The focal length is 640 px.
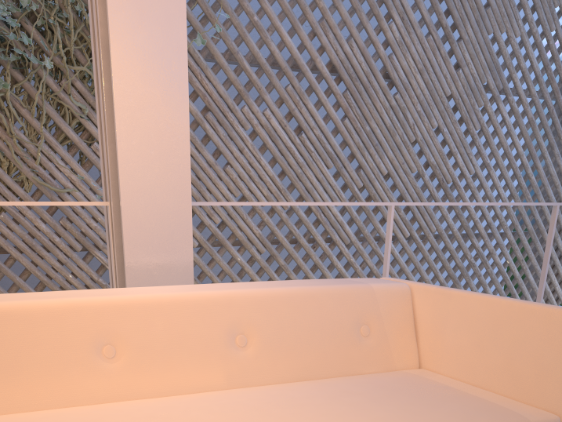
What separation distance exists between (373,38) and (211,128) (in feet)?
3.22

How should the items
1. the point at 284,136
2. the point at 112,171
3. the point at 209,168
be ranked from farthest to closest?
the point at 284,136 → the point at 209,168 → the point at 112,171

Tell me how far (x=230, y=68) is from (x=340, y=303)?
226 centimetres

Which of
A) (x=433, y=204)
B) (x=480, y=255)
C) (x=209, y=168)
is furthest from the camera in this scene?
(x=480, y=255)

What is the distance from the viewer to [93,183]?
2.94m

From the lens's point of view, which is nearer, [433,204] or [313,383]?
[313,383]

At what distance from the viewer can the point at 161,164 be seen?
1422 millimetres

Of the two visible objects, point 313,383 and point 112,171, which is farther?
point 112,171

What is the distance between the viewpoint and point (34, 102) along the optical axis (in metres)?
2.78

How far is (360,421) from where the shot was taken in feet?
2.78

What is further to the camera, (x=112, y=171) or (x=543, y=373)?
(x=112, y=171)

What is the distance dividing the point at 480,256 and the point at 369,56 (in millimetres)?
1370

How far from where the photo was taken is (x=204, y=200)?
127 inches

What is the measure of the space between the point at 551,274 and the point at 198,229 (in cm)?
261

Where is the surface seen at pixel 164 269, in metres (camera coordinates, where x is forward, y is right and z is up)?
(1.42, -0.24, -0.11)

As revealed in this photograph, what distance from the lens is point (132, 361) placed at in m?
0.99

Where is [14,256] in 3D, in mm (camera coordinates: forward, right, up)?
(2757, -1096, -165)

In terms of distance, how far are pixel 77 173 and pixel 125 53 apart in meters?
1.62

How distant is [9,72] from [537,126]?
3020 millimetres

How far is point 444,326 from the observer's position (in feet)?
3.84

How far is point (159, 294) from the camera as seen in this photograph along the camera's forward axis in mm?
1051

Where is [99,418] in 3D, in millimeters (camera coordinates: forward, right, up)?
(834, -245, -261)

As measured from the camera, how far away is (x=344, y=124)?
3.65m
